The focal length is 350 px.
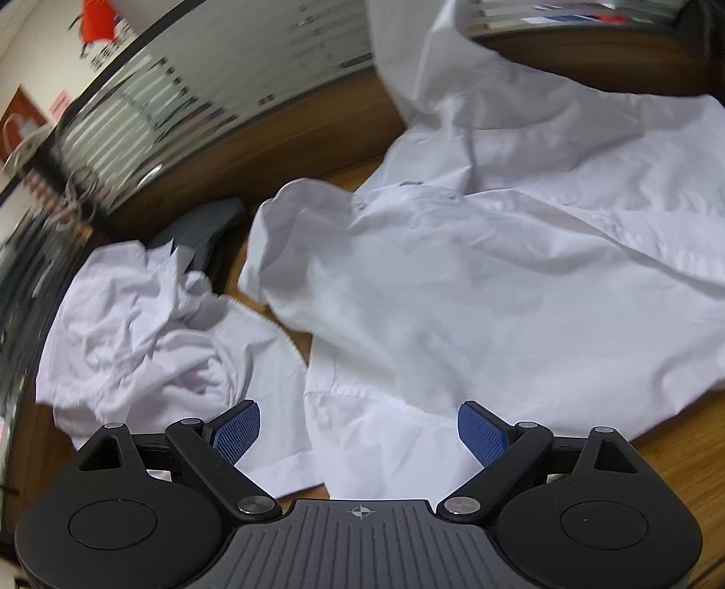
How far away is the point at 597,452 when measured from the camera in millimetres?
66

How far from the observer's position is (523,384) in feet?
0.72

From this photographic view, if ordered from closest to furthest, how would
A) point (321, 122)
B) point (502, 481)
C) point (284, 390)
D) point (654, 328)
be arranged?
point (502, 481) < point (654, 328) < point (284, 390) < point (321, 122)

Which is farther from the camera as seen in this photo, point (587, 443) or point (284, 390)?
point (284, 390)

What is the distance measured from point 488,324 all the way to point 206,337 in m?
0.27

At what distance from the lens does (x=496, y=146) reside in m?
0.34

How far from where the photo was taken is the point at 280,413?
28.5 cm

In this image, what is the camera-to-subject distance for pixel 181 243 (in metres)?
0.44

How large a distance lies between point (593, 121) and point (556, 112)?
0.175 ft

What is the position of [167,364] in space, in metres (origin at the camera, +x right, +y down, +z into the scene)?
(-0.193, 0.067, 0.303)

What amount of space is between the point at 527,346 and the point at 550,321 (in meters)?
0.03

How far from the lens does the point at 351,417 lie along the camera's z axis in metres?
0.25

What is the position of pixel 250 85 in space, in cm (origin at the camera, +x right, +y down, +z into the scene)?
(-14.8, -27.8, 38.8)

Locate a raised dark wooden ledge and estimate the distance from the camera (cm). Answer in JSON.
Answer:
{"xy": [270, 148], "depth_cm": 45.1}

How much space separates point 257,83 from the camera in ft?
1.27

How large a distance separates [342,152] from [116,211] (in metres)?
0.41

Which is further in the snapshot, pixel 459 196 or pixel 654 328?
pixel 459 196

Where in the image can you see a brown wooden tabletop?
[683,443]

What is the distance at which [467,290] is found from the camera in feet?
0.88
